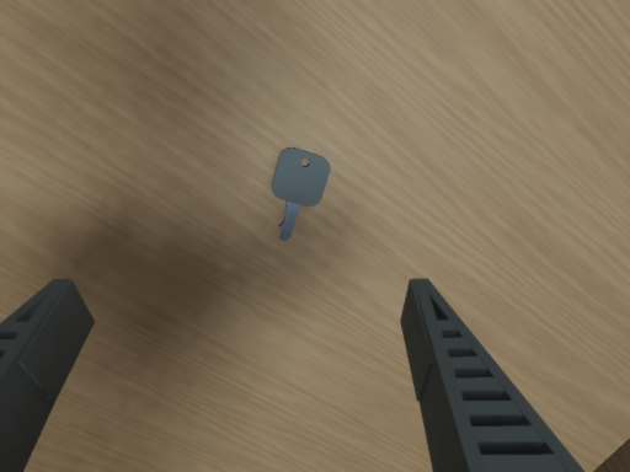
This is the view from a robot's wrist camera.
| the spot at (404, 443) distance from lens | 26 centimeters |
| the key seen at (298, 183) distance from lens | 20 centimeters |
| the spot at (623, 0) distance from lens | 19 centimeters |
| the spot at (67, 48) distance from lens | 17 centimeters |
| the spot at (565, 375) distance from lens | 26 centimeters |
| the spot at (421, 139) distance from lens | 20 centimeters |
